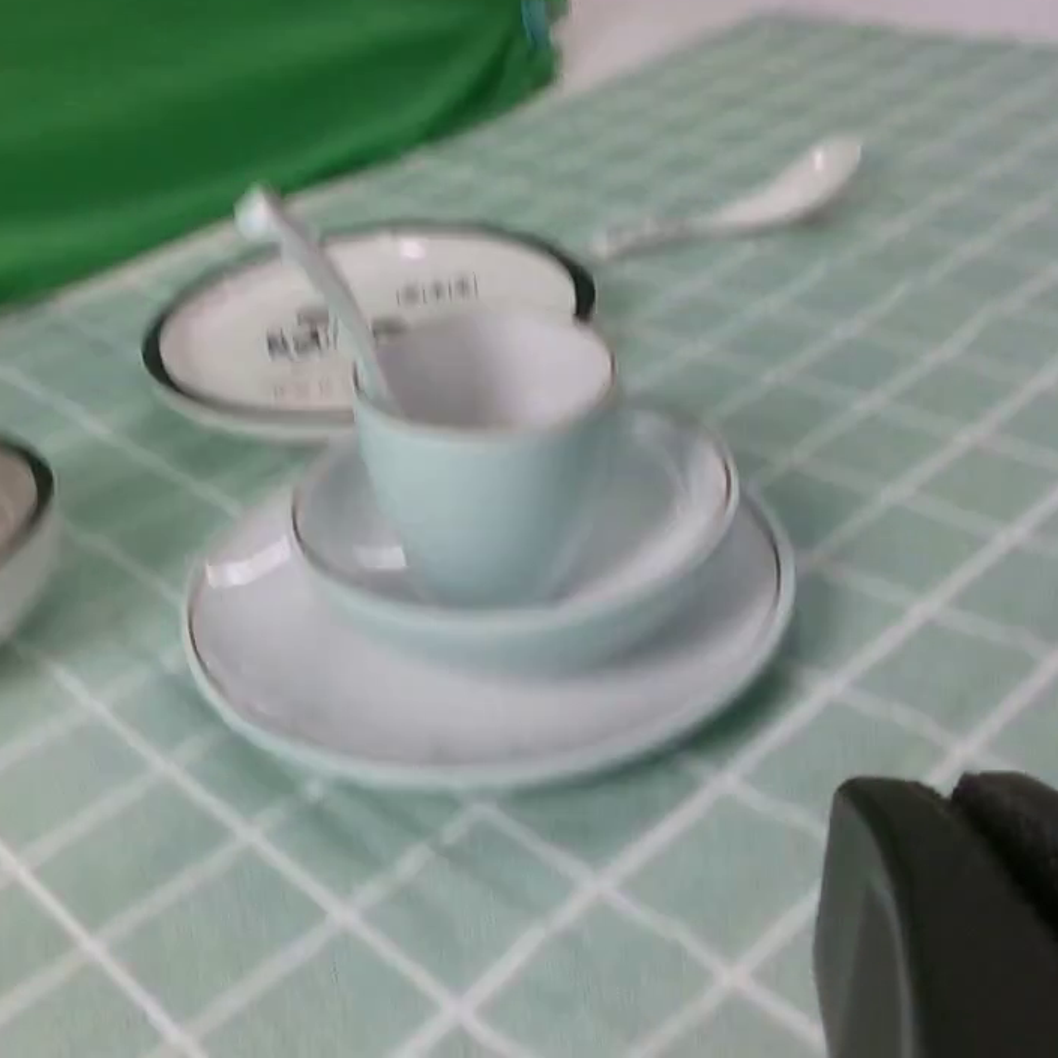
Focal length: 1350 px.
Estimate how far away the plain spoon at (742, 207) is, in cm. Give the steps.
Actual size ≈ 11.2 cm
Edge pixels: (632, 253), (860, 160)
Size in the image = √((860 - 632)² + (253 - 160)²) = 246 px
Depth = focal length × actual size / size in the image = 1350 × 11.2 / 246 = 61.5 cm
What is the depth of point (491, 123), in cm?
82.7
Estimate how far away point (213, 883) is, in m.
0.339
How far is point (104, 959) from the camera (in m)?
0.323
